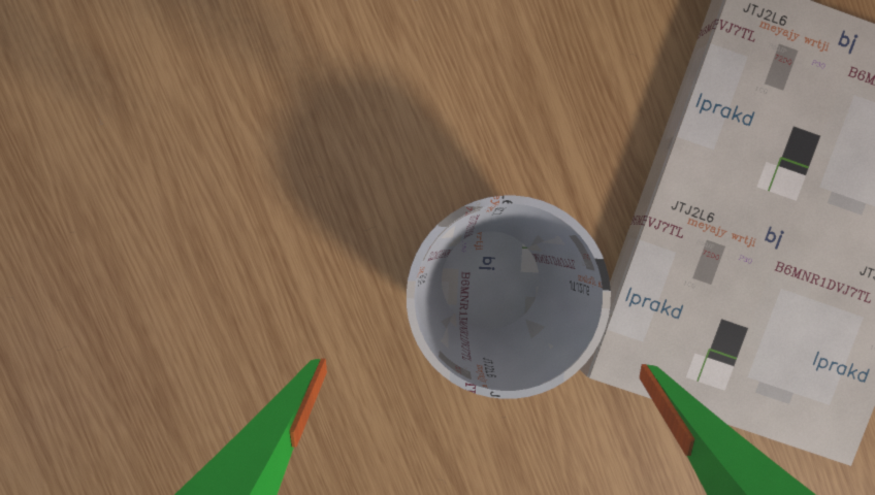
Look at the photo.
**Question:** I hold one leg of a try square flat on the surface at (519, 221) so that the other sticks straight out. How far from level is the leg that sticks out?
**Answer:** 13 degrees

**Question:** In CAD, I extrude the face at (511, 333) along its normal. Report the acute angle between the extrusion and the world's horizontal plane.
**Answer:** 18 degrees

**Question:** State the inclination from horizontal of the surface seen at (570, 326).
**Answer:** 81 degrees

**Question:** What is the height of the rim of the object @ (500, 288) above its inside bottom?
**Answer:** 0.056 meters

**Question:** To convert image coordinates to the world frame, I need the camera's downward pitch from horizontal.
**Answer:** 87 degrees

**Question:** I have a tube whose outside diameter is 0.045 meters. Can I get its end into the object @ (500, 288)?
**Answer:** Yep

